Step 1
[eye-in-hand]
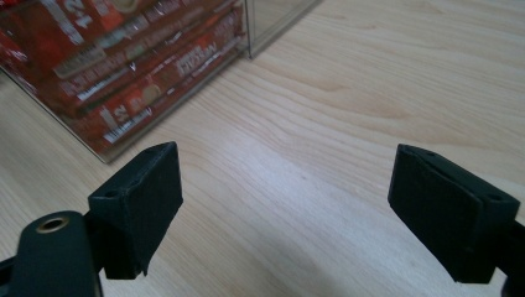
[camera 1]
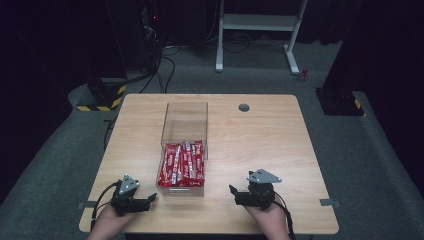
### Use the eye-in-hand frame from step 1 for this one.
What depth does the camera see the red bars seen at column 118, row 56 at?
That's 14.8 cm.

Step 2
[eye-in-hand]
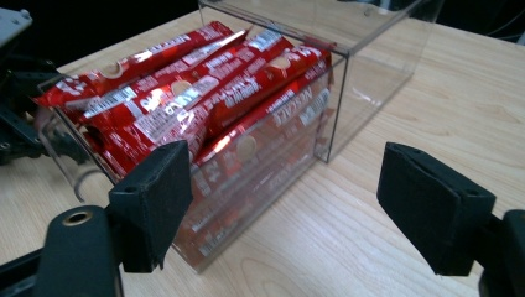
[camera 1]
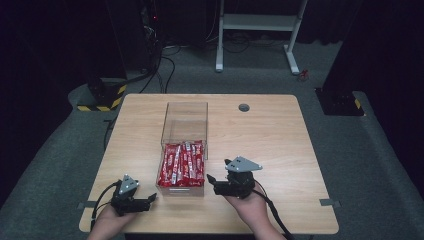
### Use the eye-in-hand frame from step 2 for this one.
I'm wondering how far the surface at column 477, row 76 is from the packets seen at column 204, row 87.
My estimate is 34.8 cm.

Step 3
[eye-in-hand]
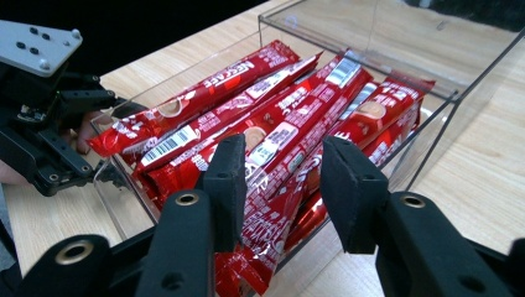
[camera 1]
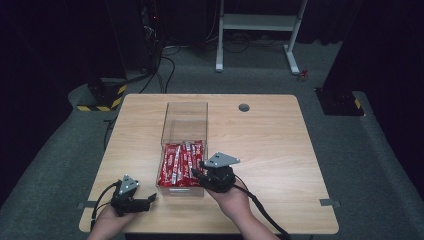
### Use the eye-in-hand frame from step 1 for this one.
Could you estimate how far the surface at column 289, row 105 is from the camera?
20.4 cm or so.

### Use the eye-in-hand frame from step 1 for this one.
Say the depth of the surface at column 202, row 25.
It's roughly 18.6 cm from the lens.

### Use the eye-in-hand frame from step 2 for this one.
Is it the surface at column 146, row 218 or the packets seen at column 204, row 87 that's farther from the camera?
The packets seen at column 204, row 87 is deeper.

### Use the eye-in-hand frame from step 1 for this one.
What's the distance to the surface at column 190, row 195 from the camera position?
The surface at column 190, row 195 sits about 16.4 cm away.

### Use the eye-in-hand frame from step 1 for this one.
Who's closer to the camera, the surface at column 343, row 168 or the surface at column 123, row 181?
The surface at column 123, row 181 is the nearer one.

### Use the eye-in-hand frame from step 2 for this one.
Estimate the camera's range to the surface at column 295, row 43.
I'd estimate 19.8 cm.

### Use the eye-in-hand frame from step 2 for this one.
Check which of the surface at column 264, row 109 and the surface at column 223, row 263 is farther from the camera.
It's the surface at column 223, row 263.

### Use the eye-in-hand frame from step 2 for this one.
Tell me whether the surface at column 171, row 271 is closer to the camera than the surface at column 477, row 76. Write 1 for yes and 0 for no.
1

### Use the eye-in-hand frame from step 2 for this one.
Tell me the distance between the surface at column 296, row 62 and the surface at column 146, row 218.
Roughly 13.4 cm.

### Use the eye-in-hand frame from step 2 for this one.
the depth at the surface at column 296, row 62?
I'd say 16.8 cm.

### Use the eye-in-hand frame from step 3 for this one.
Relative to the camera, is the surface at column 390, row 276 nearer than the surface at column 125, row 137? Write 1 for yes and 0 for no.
1

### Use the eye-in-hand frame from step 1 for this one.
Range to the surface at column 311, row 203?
15.7 cm, roughly.

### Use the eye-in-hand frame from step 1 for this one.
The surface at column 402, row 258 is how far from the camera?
Somewhere near 13.7 cm.

